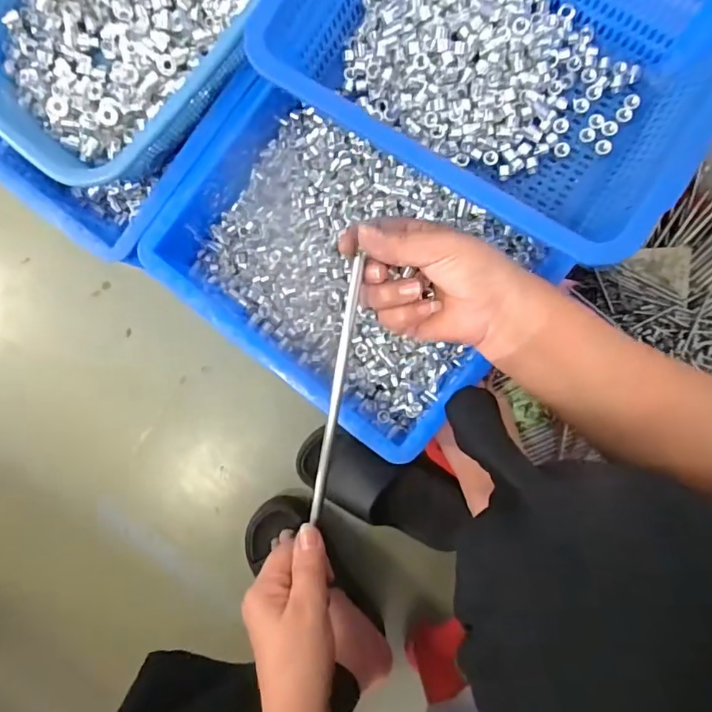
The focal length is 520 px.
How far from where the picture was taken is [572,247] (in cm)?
34.6

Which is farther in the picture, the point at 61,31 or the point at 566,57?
the point at 61,31

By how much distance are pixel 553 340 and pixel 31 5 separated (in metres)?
0.563

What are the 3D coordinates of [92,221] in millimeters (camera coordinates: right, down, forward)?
(-265, -135, 517)

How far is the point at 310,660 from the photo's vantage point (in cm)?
33.6

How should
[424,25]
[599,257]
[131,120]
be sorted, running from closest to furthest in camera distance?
[599,257], [424,25], [131,120]

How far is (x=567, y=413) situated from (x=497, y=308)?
0.285 feet

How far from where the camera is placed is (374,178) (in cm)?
48.3

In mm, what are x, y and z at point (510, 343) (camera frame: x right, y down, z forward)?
(105, -9, 358)

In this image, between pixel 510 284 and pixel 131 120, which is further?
pixel 131 120

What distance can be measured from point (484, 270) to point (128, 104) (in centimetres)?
36.1

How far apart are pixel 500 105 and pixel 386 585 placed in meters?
0.606

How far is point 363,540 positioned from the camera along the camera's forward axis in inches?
29.02

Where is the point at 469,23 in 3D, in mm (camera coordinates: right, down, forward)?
(90, -265, 422)

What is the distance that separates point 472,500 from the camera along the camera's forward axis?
57.7cm

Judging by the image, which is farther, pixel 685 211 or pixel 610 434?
pixel 685 211

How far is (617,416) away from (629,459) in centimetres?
3.2

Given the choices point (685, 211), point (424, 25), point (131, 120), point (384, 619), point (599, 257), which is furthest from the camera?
point (384, 619)

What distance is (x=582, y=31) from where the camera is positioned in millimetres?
439

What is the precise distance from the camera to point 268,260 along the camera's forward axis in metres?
0.513

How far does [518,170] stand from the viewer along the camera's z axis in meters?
0.441

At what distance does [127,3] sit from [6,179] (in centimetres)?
19.4

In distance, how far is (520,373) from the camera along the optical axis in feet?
1.195
